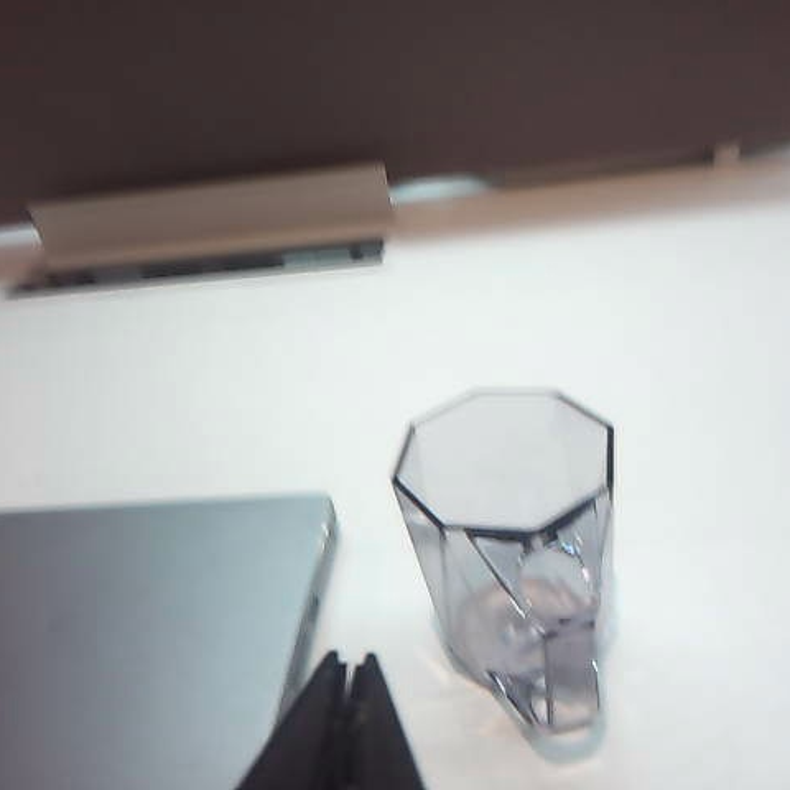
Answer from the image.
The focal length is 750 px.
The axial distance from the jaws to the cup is 11 centimeters.
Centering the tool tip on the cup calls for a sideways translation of 4 centimeters right.
